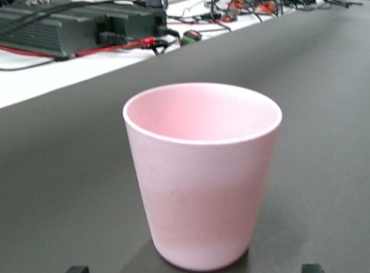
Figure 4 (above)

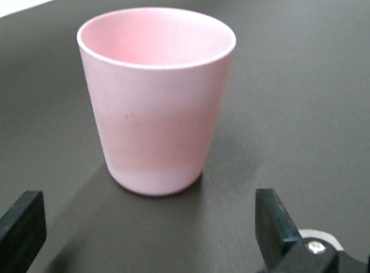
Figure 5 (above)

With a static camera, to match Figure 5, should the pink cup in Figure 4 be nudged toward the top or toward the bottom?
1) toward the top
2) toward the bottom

1) toward the top

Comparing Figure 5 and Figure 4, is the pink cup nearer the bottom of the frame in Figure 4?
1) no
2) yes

2) yes

